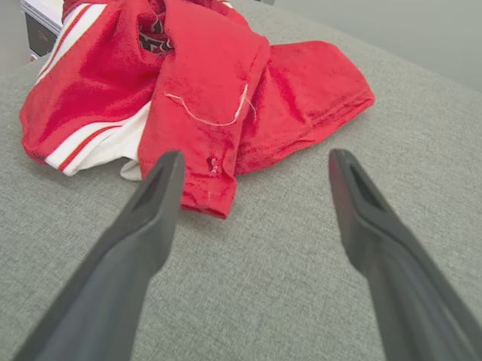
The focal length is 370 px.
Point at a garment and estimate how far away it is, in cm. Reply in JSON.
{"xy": [197, 82], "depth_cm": 21.5}
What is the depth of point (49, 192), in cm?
20.4
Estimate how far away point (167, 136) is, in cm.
20.1
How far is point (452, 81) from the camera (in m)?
0.408
